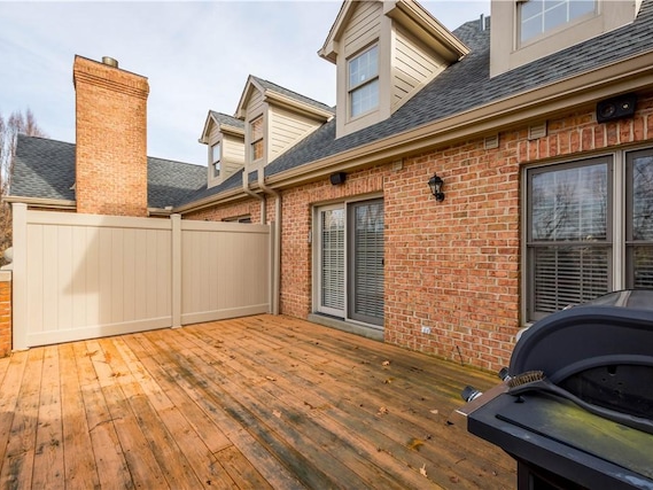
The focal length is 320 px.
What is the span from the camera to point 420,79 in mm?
5489

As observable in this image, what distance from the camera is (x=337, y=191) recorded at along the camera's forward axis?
527 cm

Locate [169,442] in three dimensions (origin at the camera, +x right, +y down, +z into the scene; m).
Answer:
(-1.09, 1.37, 2.26)

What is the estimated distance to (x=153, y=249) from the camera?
5.38 metres

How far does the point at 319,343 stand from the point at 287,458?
8.07 ft

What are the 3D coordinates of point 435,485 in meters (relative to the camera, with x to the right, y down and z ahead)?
(0.62, 1.36, 1.80)

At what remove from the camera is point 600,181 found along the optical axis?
2842mm

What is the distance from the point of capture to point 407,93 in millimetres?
5328

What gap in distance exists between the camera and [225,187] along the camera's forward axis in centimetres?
936

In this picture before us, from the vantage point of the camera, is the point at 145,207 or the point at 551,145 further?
the point at 145,207

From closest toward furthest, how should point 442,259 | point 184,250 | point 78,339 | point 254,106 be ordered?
1. point 442,259
2. point 78,339
3. point 184,250
4. point 254,106

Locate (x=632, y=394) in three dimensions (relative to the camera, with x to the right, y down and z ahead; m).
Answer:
(0.98, 0.48, 1.00)

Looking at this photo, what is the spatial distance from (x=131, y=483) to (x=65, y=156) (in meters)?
13.1

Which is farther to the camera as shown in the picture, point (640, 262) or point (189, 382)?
point (189, 382)

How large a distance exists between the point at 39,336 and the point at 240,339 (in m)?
2.66

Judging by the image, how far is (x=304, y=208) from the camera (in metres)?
5.98

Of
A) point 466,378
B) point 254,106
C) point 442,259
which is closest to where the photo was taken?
point 466,378

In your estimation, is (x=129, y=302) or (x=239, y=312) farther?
(x=239, y=312)

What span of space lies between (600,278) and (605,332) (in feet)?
7.76

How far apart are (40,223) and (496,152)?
5.91m

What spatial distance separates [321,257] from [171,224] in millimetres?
2644

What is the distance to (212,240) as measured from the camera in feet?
19.7

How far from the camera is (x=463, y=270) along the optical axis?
11.9 feet
